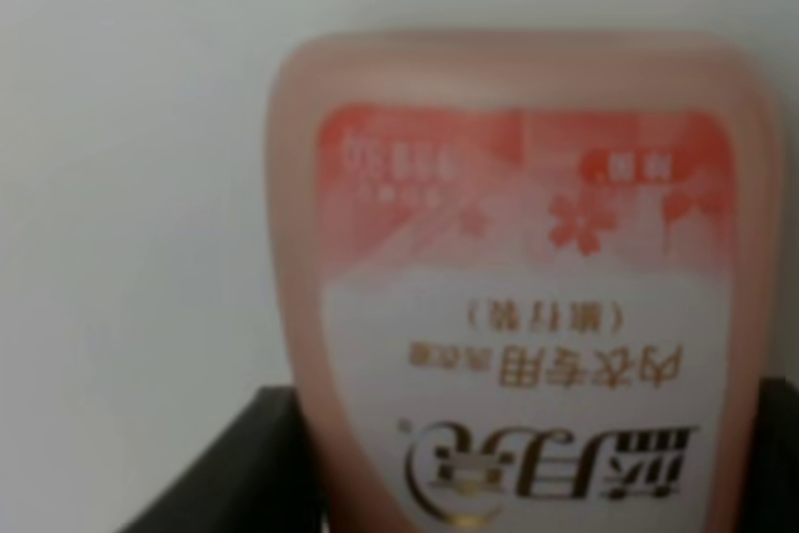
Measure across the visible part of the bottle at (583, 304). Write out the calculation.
Actual size ≈ 5.5 cm
Edge pixels: (280, 304), (771, 304)
Apparent size = 771 - 280 = 491 px
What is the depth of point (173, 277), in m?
0.140
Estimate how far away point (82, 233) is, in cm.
13.9
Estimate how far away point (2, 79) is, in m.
0.135
